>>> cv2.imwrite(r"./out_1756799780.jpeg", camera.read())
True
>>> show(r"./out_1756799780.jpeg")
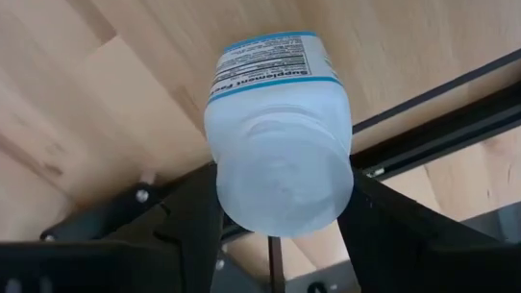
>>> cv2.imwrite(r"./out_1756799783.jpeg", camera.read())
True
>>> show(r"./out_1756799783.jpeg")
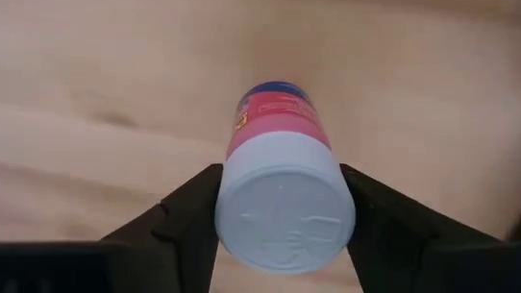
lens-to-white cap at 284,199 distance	7.9 cm
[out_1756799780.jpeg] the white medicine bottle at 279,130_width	4.7 cm
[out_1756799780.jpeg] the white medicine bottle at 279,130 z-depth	8.2 cm
